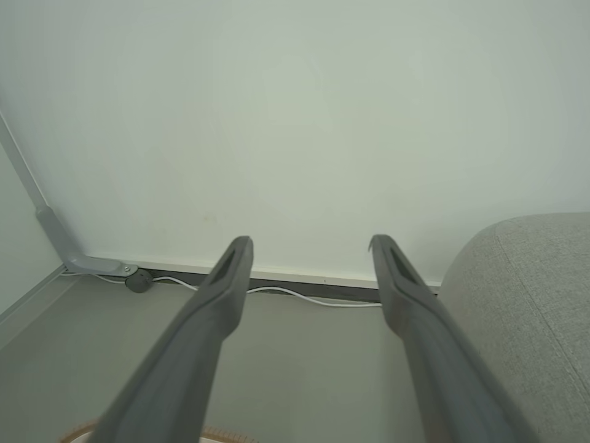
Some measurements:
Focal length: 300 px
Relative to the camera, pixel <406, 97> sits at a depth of 41.5 centimeters.
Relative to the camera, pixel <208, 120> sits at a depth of 49.7 centimeters.
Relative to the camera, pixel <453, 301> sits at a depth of 32.8 centimeters.
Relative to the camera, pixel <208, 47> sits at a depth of 43.5 centimeters.
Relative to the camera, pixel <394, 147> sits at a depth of 45.6 centimeters.
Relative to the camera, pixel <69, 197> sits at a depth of 65.3 centimeters.
